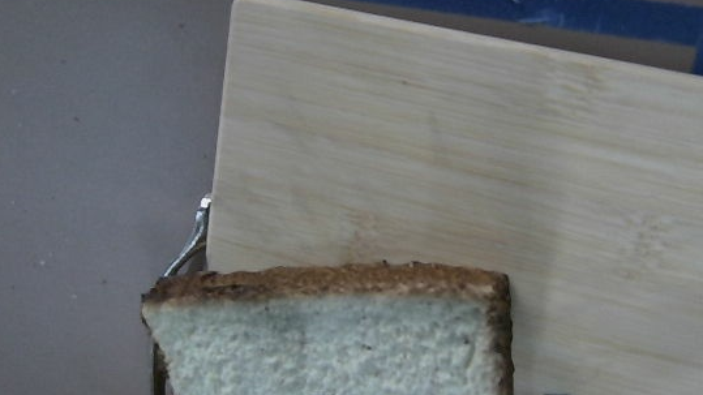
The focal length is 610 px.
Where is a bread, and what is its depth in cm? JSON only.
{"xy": [408, 340], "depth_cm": 16.6}
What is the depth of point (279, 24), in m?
0.167
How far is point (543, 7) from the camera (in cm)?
16.3
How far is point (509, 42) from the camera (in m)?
0.157
